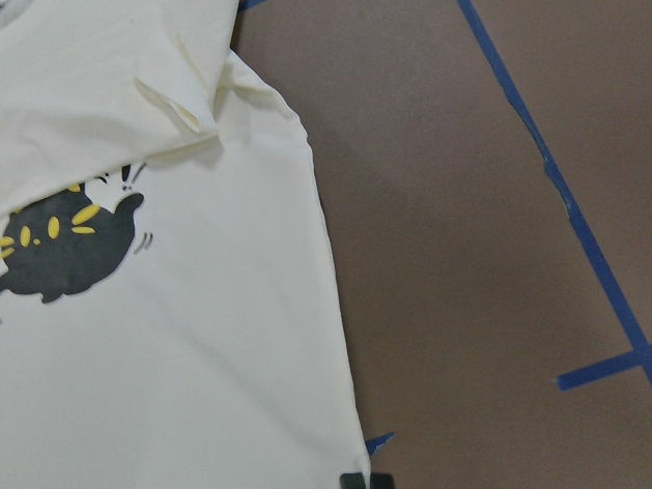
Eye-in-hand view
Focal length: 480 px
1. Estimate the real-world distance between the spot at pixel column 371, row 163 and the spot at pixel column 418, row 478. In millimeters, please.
221
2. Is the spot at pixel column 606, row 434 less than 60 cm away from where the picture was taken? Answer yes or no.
yes
